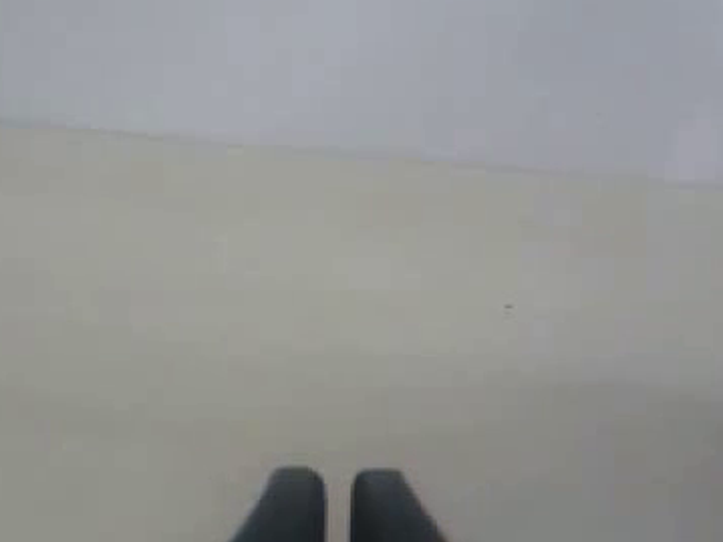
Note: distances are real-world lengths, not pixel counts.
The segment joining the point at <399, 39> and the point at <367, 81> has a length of 3.5 centimeters.
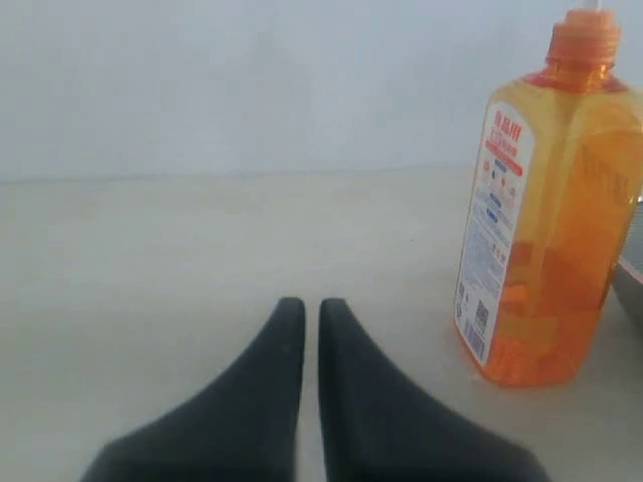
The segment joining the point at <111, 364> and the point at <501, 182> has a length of 31.4 centimeters.
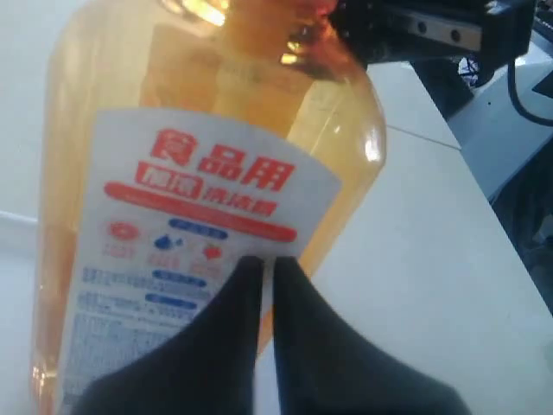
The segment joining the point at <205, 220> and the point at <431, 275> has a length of 32.3 centimeters.
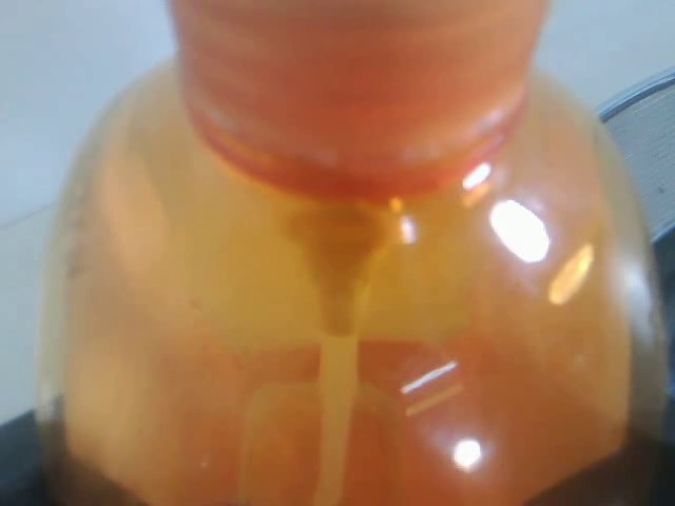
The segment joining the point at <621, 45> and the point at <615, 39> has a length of 0.9 centimeters.
